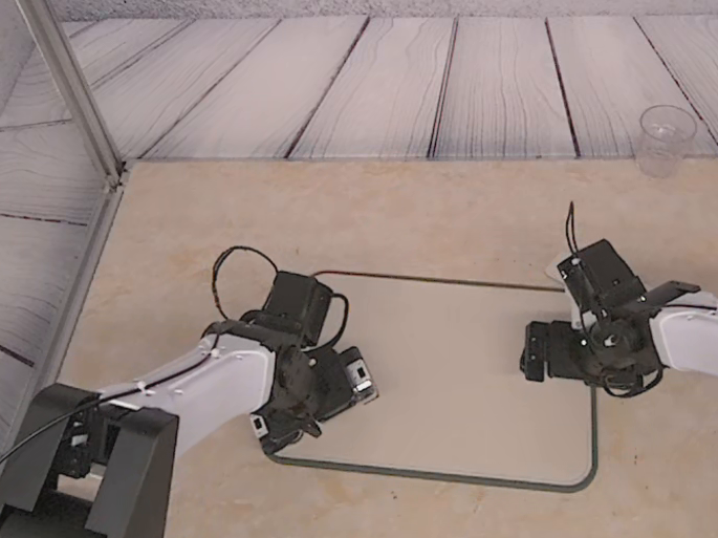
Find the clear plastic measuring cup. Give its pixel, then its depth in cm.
(667, 129), 122.1 cm
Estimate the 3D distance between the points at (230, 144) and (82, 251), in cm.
27.2
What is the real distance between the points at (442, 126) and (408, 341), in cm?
35.8
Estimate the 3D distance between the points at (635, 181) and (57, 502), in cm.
93.4
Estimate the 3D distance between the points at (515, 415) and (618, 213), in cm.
37.5
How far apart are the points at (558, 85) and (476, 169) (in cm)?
18.2
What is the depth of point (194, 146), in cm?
126.3
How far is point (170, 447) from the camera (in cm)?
49.3
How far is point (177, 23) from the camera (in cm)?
108.8
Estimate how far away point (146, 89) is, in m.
1.17
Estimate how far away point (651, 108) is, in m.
1.20
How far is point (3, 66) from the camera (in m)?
0.99
